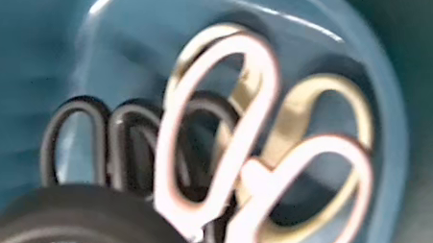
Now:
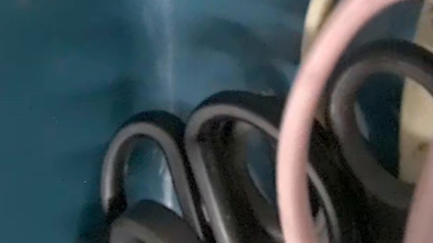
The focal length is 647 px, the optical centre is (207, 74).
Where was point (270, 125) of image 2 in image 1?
[140, 127]
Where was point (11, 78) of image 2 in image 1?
out of view
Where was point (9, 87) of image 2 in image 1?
out of view
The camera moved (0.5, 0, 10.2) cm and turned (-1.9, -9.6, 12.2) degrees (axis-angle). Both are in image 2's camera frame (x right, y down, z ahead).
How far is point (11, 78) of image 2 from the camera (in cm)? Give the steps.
Same point in image 1: out of view, so can't triangulate
Depth ≈ 14.8 cm
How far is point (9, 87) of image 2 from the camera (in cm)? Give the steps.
Same point in image 1: out of view, so can't triangulate
Depth ≈ 14.7 cm
